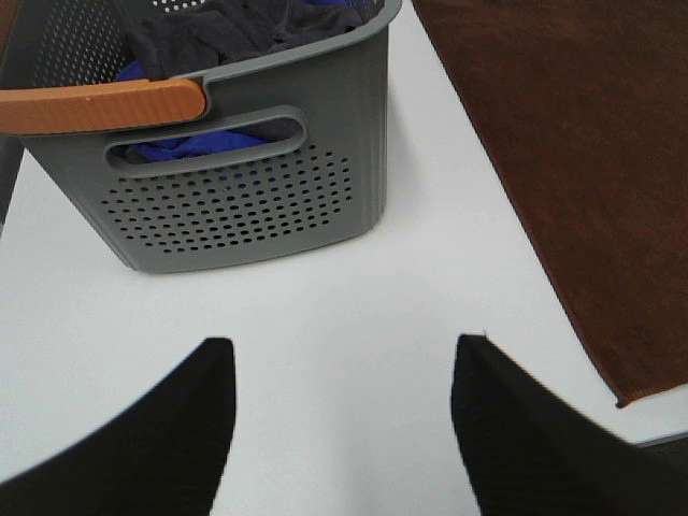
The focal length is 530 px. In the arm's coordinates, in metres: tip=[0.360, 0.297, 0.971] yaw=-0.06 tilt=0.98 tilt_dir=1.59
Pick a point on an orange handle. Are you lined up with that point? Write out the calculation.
Orange handle: pixel (98, 105)
Spot straight below the gripper: below the image
Offset right in the image ≈ -0.132 m
Offset up in the image ≈ 0.170 m
Image right, in the arm's axes = (cos(yaw), sin(yaw)) = (cos(-0.06), sin(-0.06)) = (0.998, -0.060)
Image up, in the arm's axes = (-sin(yaw), cos(yaw)) = (0.060, 0.998)
Move = offset right × image right + offset up × image up = -0.132 × (0.998, -0.060) + 0.170 × (0.060, 0.998) = (-0.122, 0.178) m
Goal = tip + move = (0.360, 0.297) + (-0.122, 0.178) = (0.238, 0.475) m
Distance to move = √((-0.122)² + 0.178²) = 0.216 m
Lined up (within 0.02 m)? 0.216 ≥ 0.02, so no
